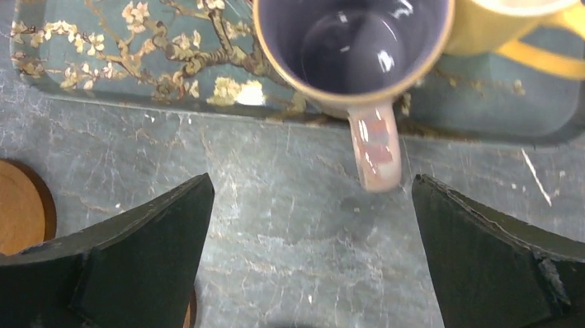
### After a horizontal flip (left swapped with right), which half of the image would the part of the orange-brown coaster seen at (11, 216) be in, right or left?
Right

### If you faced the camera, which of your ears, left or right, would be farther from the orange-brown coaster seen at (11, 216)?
Left

